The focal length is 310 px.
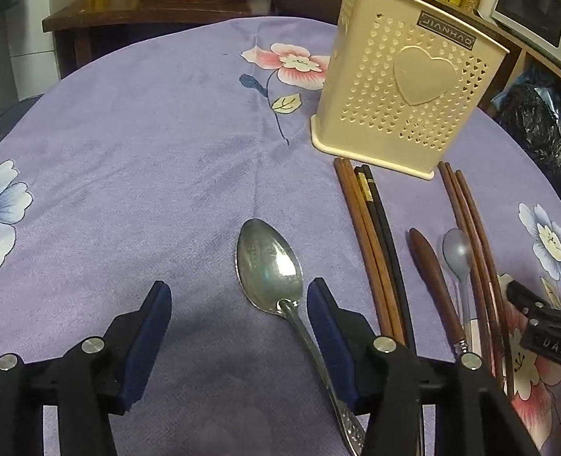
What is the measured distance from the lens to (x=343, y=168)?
25.1cm

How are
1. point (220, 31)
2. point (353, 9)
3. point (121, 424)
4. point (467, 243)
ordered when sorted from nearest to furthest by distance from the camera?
point (121, 424) → point (353, 9) → point (467, 243) → point (220, 31)

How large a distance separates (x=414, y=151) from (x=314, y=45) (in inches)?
12.63

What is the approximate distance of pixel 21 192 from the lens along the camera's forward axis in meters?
0.164

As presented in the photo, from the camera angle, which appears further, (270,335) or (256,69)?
(256,69)

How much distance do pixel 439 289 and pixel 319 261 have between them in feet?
0.293

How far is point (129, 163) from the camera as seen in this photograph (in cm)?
20.8

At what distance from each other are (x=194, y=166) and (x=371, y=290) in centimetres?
15.3

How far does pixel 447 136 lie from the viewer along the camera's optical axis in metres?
0.248

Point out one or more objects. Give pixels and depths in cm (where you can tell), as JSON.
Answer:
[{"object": "purple flowered tablecloth", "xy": [138, 151], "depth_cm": 21.7}, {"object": "brown-handled utensil", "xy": [432, 272], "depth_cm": 19.8}, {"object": "microwave", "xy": [551, 10]}, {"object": "cream perforated utensil holder", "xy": [408, 90], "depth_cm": 21.6}, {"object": "grey plastic spoon", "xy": [457, 254], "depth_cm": 21.4}, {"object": "metal spoon", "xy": [271, 267], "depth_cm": 17.3}]

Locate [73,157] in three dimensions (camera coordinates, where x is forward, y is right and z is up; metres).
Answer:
(0.198, -0.161, 0.054)

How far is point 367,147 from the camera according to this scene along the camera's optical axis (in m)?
0.267

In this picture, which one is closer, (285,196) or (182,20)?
(285,196)

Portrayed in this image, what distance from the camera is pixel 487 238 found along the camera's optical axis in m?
0.255

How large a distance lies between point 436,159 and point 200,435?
29.1 cm

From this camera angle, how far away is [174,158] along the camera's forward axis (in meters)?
0.221

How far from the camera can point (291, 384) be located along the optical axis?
5.66 inches

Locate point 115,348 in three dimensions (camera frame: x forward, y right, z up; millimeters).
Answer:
(73, -45, -35)
